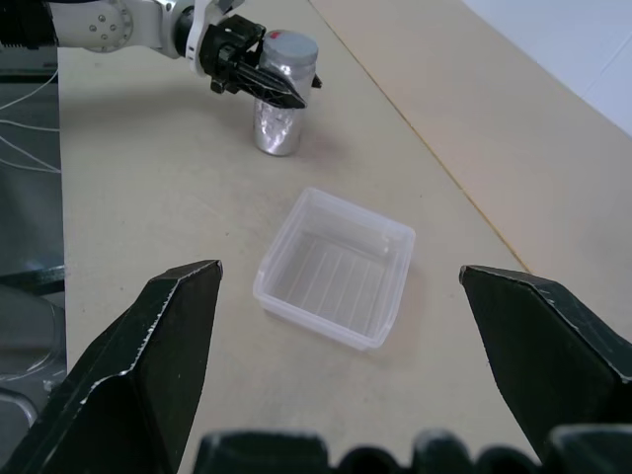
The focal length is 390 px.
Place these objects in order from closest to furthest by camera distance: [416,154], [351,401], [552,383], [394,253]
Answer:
[552,383], [351,401], [394,253], [416,154]

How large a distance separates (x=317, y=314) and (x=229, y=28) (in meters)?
0.263

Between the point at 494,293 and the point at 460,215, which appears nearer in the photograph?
the point at 494,293

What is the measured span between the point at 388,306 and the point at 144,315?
0.241m

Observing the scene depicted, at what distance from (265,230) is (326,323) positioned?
10.8 cm

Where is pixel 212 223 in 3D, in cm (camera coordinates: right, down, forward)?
(-8.4, -1.0, 33.6)

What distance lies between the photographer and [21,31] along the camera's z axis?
30.7cm

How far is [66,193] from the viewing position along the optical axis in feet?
1.058

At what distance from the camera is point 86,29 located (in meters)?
0.326

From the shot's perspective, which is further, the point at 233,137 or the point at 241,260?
the point at 233,137

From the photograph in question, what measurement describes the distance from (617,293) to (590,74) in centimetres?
45.4

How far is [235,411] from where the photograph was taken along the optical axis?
0.246 metres

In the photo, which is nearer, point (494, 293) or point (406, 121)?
point (494, 293)

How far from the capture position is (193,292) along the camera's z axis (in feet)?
0.265

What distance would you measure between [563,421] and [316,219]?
0.914ft

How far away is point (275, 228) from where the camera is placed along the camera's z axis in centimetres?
34.9

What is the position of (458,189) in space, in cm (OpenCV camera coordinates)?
(16.4, -5.2, 43.3)

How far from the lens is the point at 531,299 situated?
0.243 feet

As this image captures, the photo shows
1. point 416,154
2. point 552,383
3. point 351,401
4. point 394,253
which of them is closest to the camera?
point 552,383

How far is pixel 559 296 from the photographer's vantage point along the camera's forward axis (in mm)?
72

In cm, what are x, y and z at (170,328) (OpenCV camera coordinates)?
(-2.5, 1.6, 6.9)

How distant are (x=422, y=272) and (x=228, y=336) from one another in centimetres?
17.9

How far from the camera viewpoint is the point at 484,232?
397 millimetres
